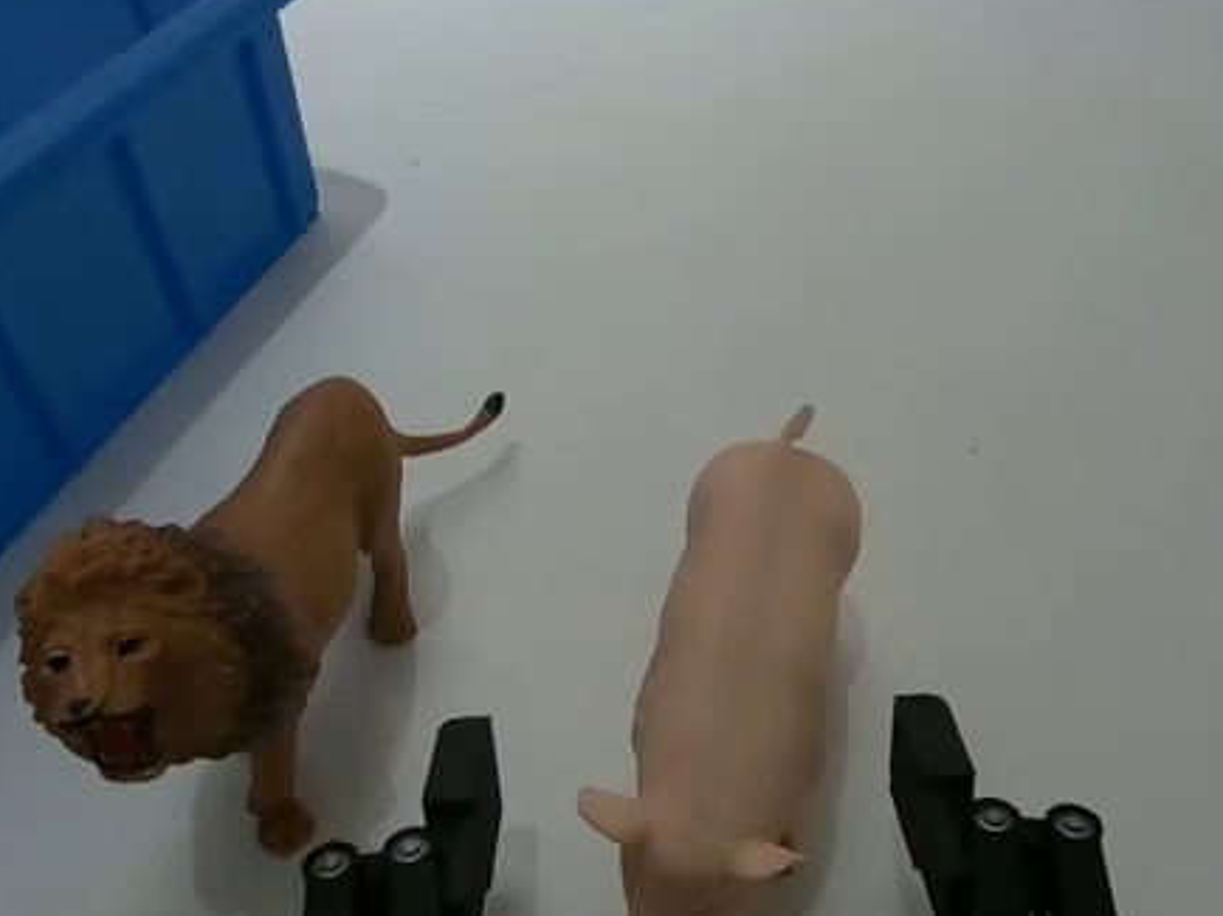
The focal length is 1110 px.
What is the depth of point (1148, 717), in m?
0.205
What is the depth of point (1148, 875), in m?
0.185
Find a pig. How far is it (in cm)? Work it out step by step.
Position in the image: (745, 601)
Opposite edges: (648, 664), (825, 729)
Size in pixels = sqrt((825 - 648)**2 + (729 - 664)**2) = 189 px
Actual size ~ 2.8 cm
Distance from the camera = focal length * actual size / size in pixels = 1110 * 2.8 / 189 = 16.4 cm
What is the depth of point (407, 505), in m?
0.239
